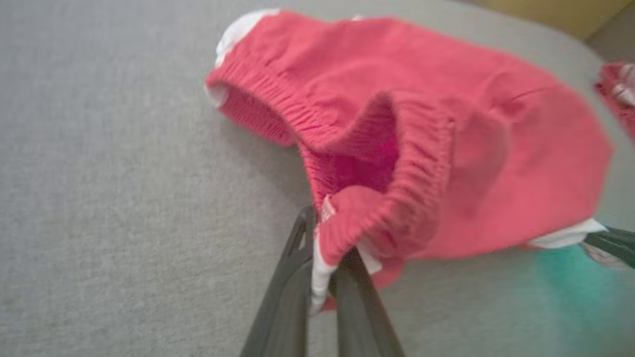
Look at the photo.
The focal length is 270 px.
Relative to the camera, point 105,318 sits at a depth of 11.8 cm.
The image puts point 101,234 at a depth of 13.1 cm.
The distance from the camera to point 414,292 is 16.3 cm.
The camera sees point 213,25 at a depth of 22.0 cm.
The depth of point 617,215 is 25.7 cm.
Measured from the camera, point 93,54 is 17.9 cm away.
